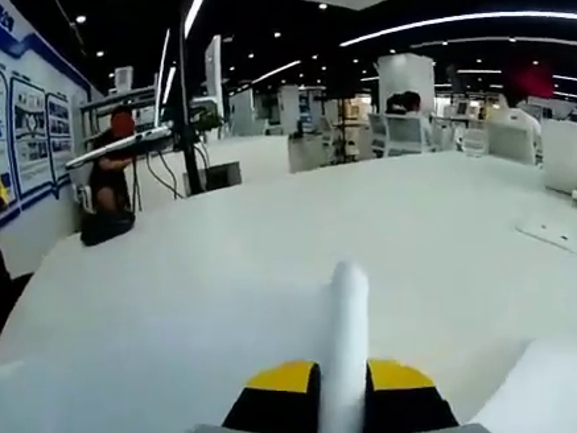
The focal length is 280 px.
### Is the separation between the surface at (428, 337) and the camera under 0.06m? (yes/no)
no

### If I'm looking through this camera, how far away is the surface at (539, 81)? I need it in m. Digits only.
1.71

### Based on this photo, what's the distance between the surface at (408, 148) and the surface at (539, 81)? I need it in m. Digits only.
1.72

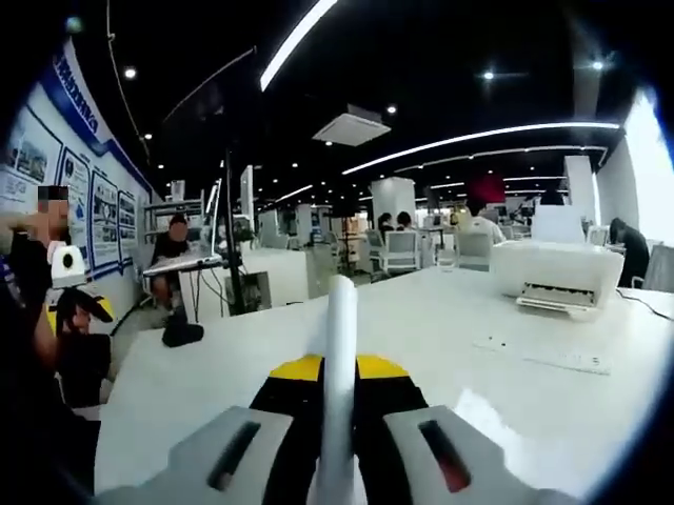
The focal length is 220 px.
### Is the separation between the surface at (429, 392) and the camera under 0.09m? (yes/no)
no

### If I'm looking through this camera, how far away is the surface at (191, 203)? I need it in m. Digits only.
3.86

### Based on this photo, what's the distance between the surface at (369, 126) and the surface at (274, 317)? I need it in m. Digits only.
3.25

